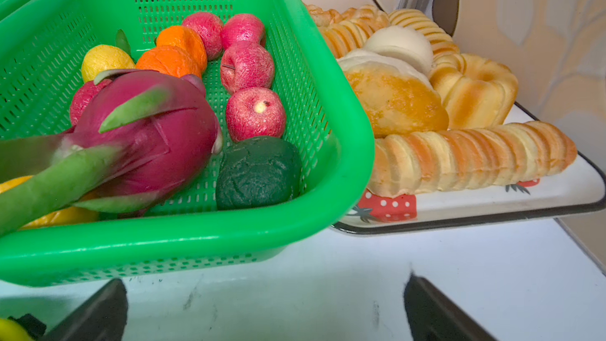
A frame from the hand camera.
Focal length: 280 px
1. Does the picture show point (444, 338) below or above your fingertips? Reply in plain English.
Point (444, 338) appears below the fingertips in the picture.
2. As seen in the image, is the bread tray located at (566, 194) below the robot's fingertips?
No.
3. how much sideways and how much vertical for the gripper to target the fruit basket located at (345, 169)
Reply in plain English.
Depth aside, aligning with the fruit basket located at (345, 169) needs a move of 0.038 m to the right and 0.014 m up.
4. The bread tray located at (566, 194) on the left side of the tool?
no
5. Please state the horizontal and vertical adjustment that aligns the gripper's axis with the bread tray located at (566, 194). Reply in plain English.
The in-plane displacement from the gripper axis to the bread tray located at (566, 194) amounts to 0.248 m to the right and 0.057 m down.
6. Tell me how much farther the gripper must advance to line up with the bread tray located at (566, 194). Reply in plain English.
The gripper's remaining advance to be level with the bread tray located at (566, 194) is 0.120 m.
